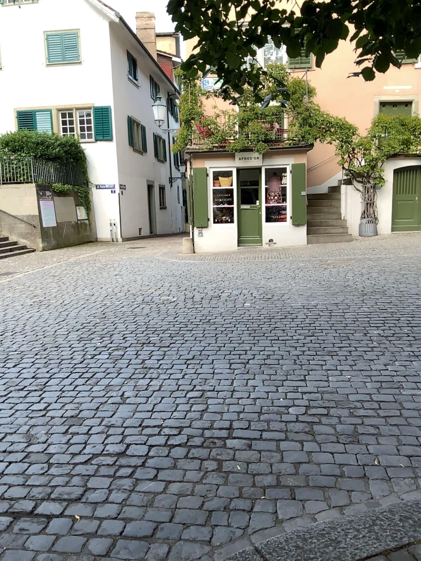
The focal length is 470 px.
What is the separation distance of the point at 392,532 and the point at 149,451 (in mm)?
1519

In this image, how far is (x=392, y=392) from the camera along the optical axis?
3695 mm

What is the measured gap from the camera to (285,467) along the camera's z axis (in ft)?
9.08

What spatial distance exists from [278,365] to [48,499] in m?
2.41

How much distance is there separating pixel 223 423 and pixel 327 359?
1.54 m

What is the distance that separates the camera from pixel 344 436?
10.1ft

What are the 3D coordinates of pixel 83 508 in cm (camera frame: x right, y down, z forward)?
(-68, 121, 246)

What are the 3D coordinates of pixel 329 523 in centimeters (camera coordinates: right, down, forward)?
(54, 113, 214)

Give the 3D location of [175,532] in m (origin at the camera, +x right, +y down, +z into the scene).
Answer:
(-0.17, 1.22, 2.25)

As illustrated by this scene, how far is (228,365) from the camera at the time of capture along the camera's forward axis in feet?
14.5

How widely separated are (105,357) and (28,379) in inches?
30.9

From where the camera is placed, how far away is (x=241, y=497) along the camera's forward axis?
2.49 metres

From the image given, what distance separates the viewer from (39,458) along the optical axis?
9.75ft

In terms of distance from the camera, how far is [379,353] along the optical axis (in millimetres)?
4535

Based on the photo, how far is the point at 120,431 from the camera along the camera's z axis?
10.7ft

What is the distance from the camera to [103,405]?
3688 mm
